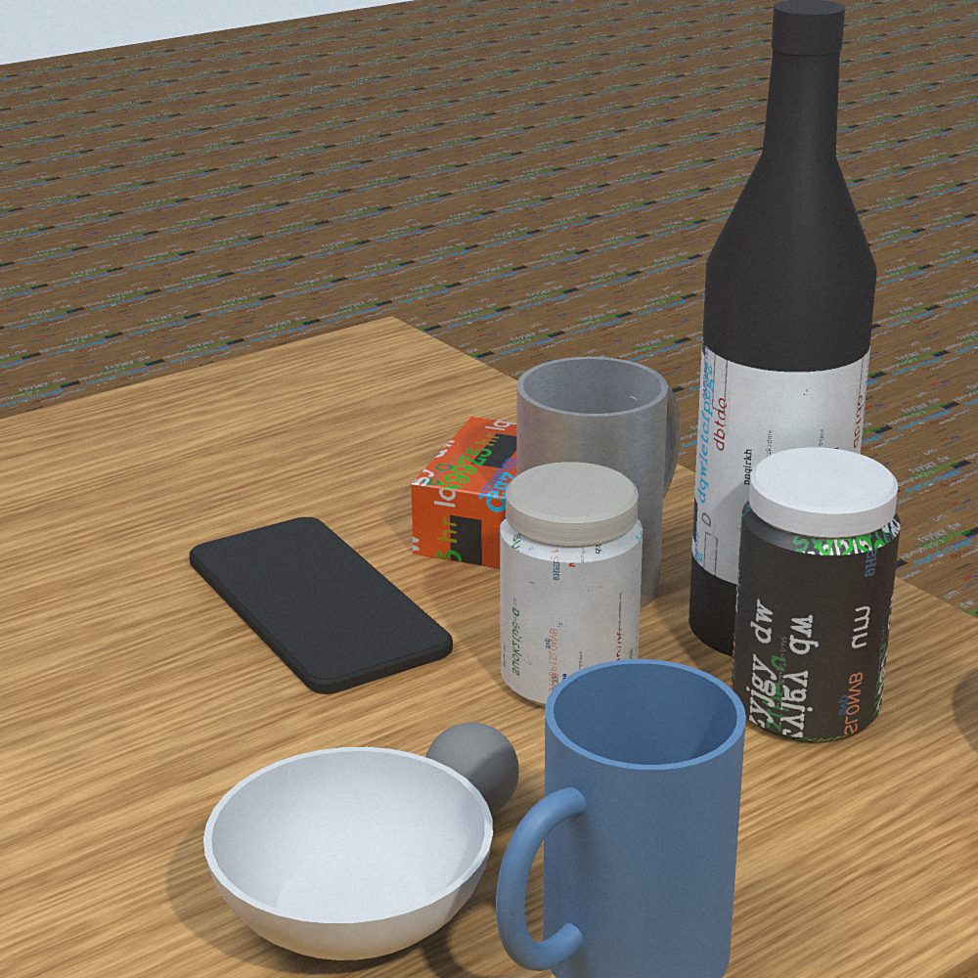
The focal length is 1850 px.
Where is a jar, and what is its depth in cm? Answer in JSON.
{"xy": [815, 593], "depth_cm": 78.2}
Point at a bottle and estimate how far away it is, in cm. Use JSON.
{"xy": [779, 309], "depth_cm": 80.2}
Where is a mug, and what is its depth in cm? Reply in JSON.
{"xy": [632, 826], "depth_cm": 63.3}
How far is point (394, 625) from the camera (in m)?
0.90
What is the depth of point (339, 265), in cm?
372.6
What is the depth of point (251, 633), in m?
0.91
